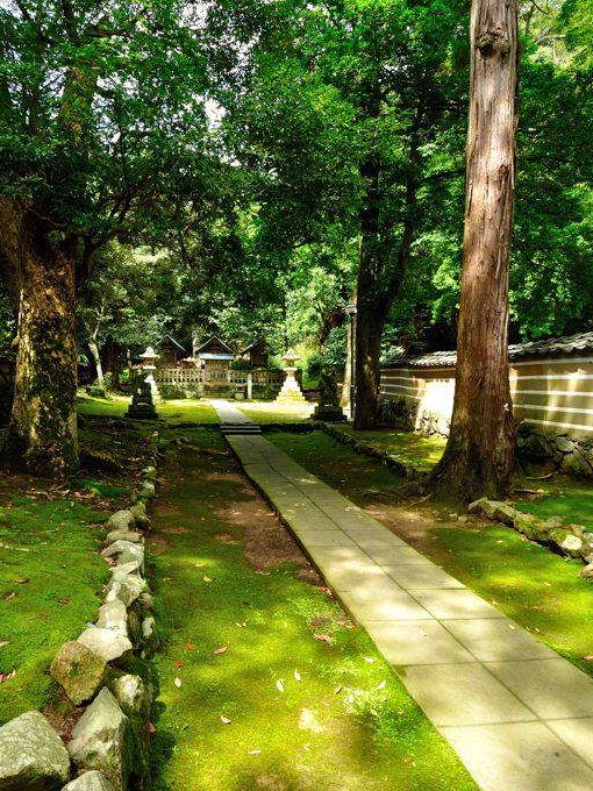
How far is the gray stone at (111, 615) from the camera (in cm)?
353.1
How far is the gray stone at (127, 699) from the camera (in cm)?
281.1
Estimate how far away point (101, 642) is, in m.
3.115
